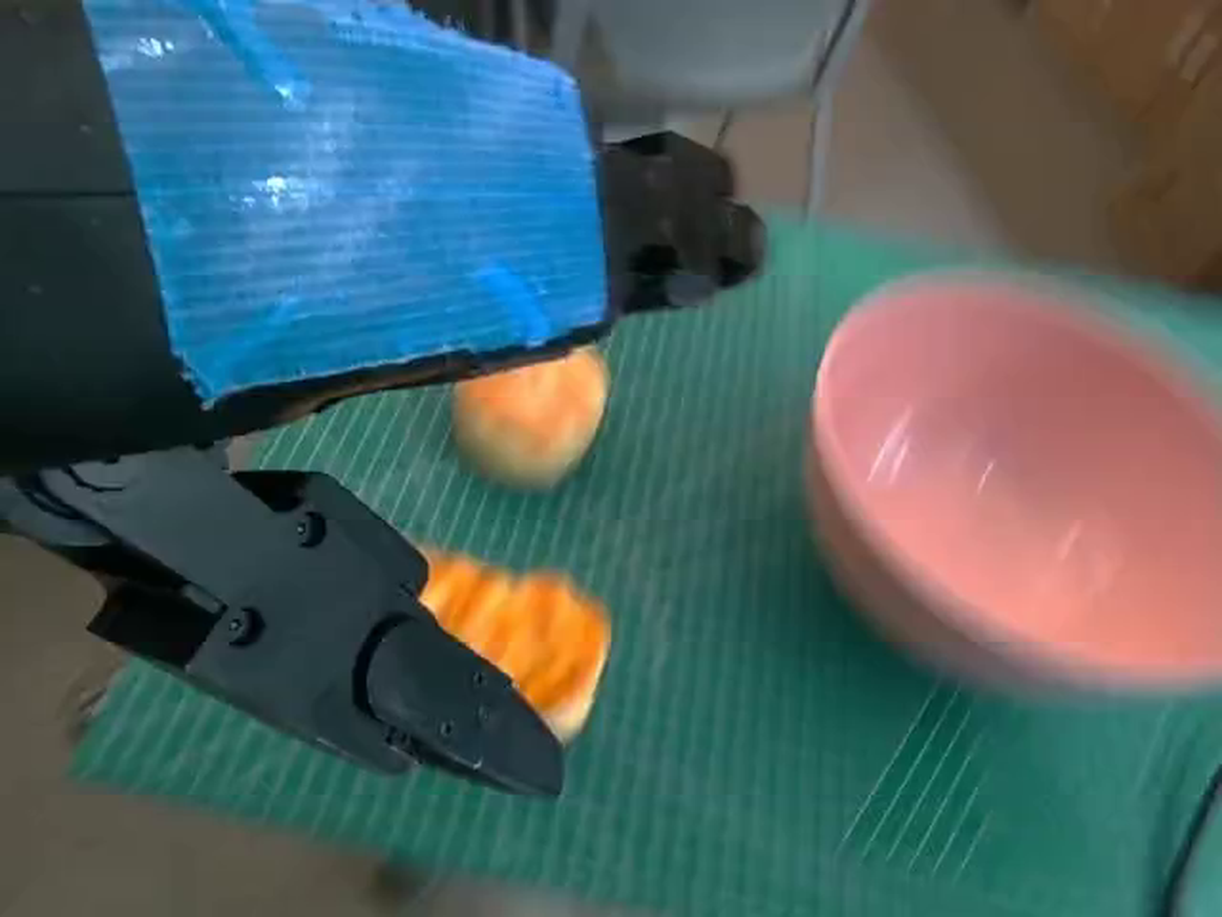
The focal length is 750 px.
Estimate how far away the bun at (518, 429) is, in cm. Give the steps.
Actual span: about 7.3 cm
Edge pixels: (458, 447), (604, 405)
Apparent span = sqrt((604 - 458)^2 + (447 - 405)^2) = 152 px
Depth = focal length * actual span / apparent span = 750 * 7.3 / 152 = 36.0 cm
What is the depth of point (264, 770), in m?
0.28
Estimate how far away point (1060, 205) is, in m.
1.75
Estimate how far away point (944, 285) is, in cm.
34.3
